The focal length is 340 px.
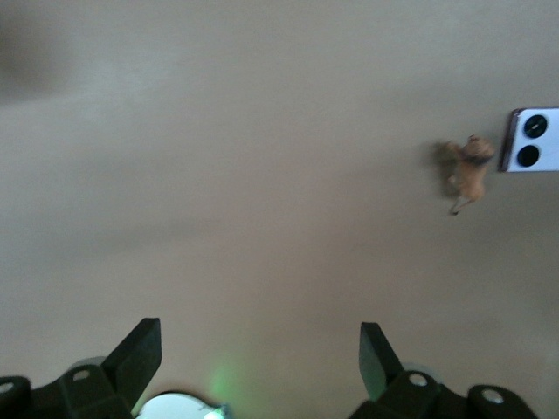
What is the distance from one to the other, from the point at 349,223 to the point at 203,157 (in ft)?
0.780

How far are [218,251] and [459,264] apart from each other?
1.269 ft

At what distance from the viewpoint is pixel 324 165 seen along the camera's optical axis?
1.591ft

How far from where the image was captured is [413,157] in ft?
1.573

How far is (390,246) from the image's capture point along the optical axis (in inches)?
20.88

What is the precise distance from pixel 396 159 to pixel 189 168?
297mm

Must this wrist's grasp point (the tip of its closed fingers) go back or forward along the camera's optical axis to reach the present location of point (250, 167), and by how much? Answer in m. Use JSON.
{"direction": "forward", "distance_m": 0.323}

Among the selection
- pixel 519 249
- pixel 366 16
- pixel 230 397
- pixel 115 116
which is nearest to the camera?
pixel 366 16

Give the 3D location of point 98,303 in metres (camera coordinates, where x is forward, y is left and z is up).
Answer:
(0.579, 0.317, -0.155)

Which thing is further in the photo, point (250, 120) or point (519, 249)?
point (519, 249)

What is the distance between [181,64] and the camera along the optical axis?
439 mm

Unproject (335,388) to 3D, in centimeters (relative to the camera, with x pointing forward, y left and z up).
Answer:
(64.0, -10.2, -33.3)

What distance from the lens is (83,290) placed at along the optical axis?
1.868 feet

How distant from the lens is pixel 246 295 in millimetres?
567

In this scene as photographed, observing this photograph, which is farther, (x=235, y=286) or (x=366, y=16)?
(x=235, y=286)

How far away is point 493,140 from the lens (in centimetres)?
47.0

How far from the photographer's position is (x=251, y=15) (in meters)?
0.417

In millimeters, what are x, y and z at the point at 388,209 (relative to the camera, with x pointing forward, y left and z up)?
(508, -159, 6)

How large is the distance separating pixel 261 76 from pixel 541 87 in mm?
370

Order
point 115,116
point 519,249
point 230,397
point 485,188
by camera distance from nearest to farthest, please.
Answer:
point 115,116 < point 485,188 < point 519,249 < point 230,397

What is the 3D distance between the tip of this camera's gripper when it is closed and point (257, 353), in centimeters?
48.8

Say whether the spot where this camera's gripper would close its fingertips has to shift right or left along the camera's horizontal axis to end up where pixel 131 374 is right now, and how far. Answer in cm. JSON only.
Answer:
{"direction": "left", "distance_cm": 4.5}

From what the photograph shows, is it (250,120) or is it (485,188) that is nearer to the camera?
(250,120)

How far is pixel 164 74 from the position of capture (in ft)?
1.456

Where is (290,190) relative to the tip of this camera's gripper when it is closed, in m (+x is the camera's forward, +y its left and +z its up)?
(0.335, -0.022, 0.095)

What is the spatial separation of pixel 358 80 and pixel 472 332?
0.472 m

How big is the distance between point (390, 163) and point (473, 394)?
1.371ft
